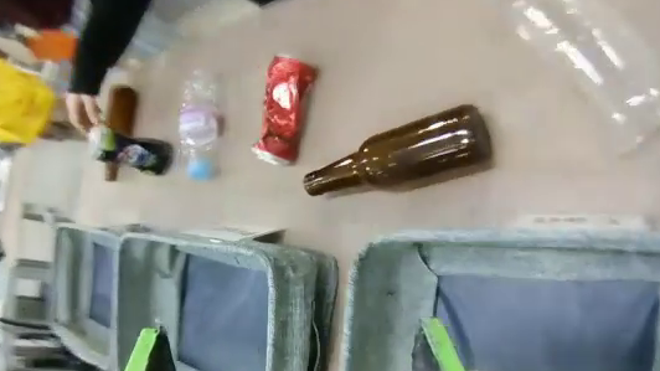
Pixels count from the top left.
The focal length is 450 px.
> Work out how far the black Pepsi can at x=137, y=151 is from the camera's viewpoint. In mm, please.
about 695 millimetres
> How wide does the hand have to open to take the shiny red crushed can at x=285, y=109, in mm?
about 52 millimetres
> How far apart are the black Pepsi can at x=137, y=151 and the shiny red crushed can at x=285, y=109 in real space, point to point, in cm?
about 29.9 centimetres
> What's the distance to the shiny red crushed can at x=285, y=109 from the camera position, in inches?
about 20.2 inches
